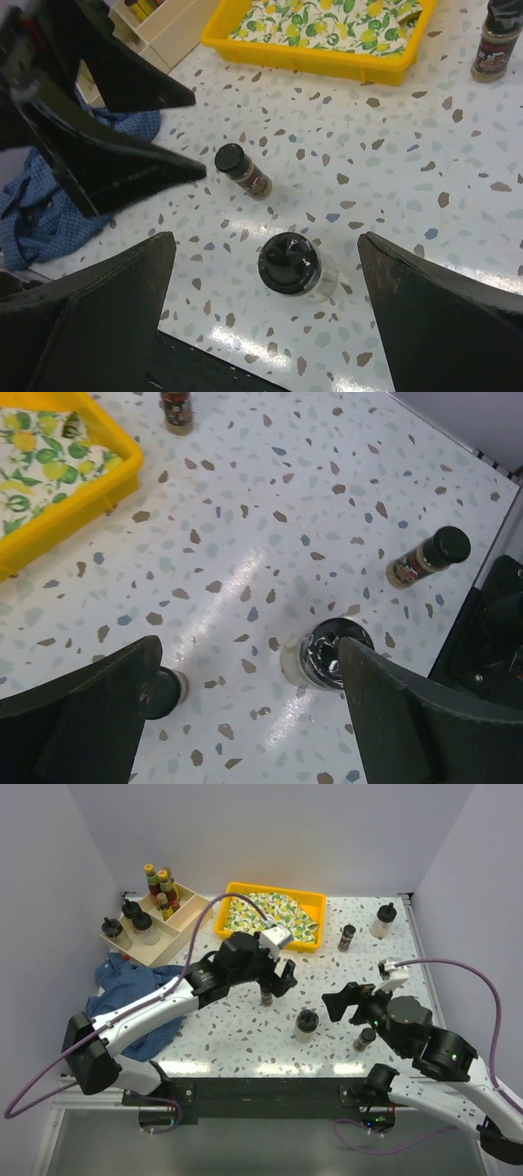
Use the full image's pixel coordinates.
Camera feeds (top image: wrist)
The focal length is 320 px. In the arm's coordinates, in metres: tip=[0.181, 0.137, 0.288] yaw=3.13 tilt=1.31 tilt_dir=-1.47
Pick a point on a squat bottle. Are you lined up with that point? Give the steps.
Squat bottle: pixel (290, 263)
Where the gripper would land if it went straight down: (355, 302)
Offset right in the picture: about -0.043 m
Offset up in the picture: about 0.027 m
Picture right, in the arm's axes = (cos(yaw), sin(yaw)) = (cos(3.13), sin(3.13)) = (-1.000, 0.012)
Picture up, in the arm's axes = (-sin(yaw), cos(yaw)) = (-0.012, -1.000)
Move = offset right * picture right + offset up * picture up = -0.043 * (-1.000, 0.012) + 0.027 * (-0.012, -1.000) = (0.043, -0.028) m
Goal = tip + move = (0.181, 0.137) + (0.043, -0.028) = (0.224, 0.109) m
Length of the move = sqrt(0.043^2 + (-0.028)^2) = 0.051 m
Lined up (within 0.02 m)? 0.051 >= 0.02, so no
